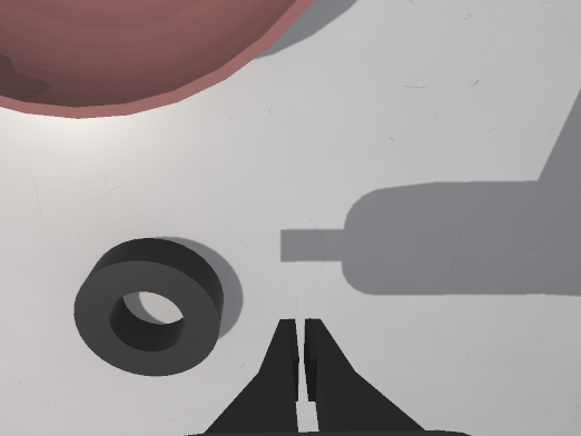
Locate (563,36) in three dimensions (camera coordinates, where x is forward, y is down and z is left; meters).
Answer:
(0.163, -0.062, -0.094)

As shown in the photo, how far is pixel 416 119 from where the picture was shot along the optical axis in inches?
6.81

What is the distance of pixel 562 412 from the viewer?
0.244 metres

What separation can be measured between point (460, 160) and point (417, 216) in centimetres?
2.7

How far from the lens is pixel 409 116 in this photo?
17.2 centimetres

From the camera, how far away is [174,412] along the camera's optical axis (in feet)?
0.772

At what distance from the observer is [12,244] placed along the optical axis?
0.188 metres

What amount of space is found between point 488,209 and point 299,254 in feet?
0.262

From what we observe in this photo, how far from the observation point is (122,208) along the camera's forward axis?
0.601 ft

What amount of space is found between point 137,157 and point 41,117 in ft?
0.123

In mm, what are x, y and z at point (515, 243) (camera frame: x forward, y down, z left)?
(198, 11, -96)

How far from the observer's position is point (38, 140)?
0.557 ft

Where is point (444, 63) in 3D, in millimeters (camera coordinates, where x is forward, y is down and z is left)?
(165, -54, -54)

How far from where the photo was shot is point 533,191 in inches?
7.39

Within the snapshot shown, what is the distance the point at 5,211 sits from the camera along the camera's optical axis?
18.2 centimetres

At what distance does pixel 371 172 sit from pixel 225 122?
0.060 meters
